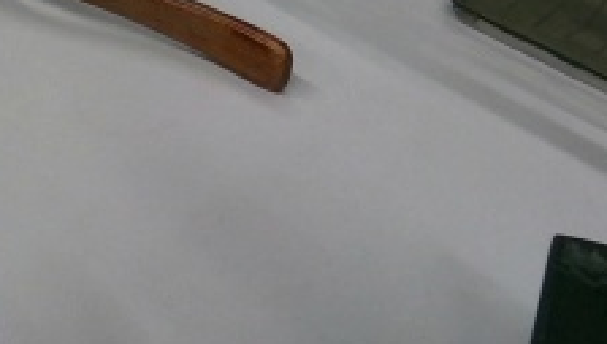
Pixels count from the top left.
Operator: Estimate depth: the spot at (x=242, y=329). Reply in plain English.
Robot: The spot at (x=242, y=329) sits 12.9 centimetres from the camera.
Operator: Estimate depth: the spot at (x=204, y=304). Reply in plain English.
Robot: The spot at (x=204, y=304) sits 13.2 centimetres from the camera.
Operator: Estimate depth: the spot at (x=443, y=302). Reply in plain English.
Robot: The spot at (x=443, y=302) sits 13.8 centimetres from the camera.
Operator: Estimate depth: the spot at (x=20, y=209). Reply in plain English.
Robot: The spot at (x=20, y=209) sits 14.6 centimetres from the camera.
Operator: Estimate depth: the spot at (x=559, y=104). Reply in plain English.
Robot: The spot at (x=559, y=104) sits 18.6 centimetres from the camera.
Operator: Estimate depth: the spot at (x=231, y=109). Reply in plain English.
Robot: The spot at (x=231, y=109) sits 17.6 centimetres from the camera.
